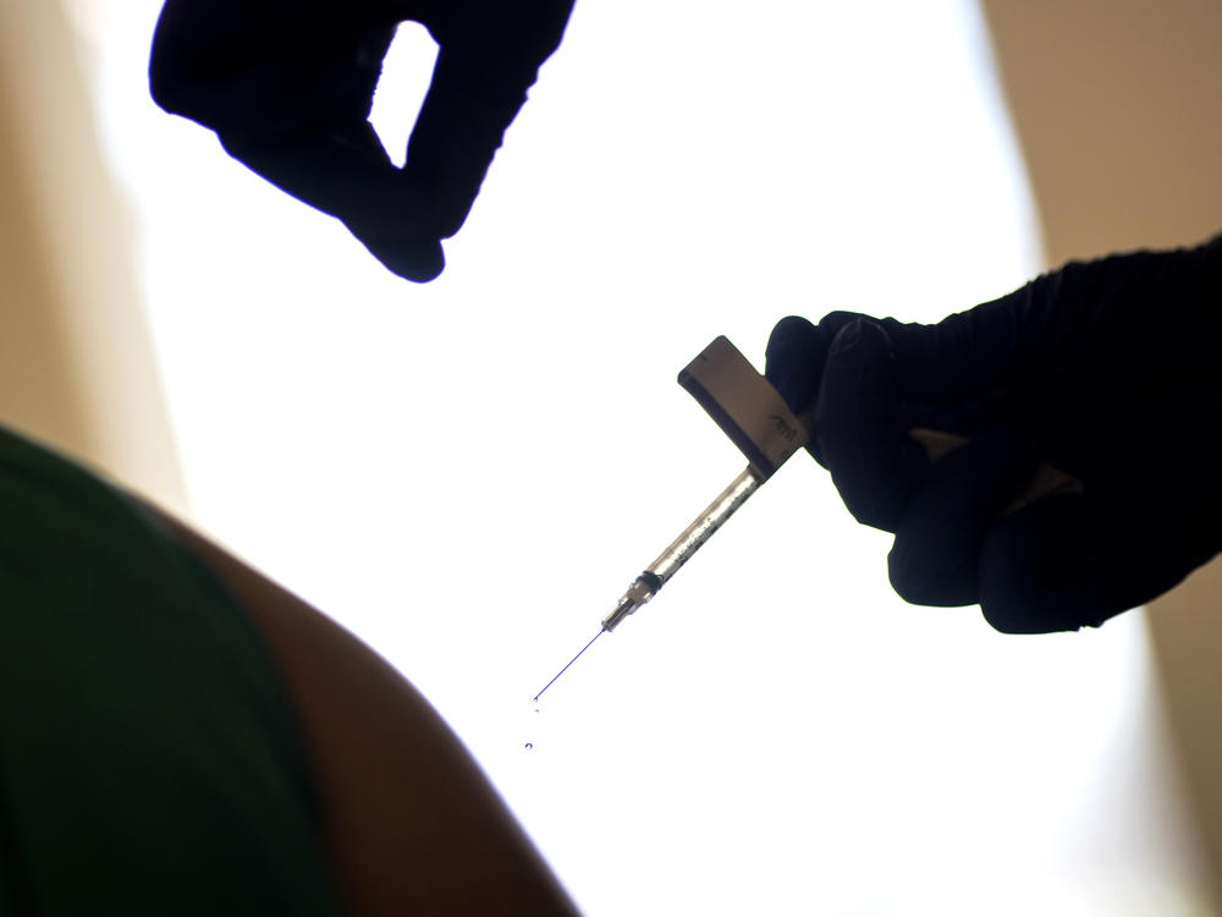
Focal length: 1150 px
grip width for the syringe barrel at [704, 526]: 0.006 m
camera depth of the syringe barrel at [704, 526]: 0.318 m
